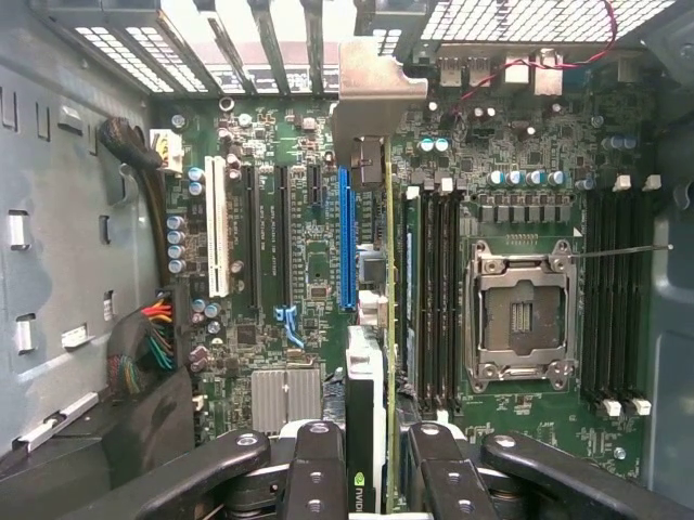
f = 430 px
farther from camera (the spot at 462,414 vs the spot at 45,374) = The spot at 462,414.
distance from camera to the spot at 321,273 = 28 cm.
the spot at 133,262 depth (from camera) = 24 cm.
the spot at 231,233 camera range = 27 cm.
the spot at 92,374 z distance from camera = 20 cm.
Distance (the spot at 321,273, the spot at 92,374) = 14 cm.
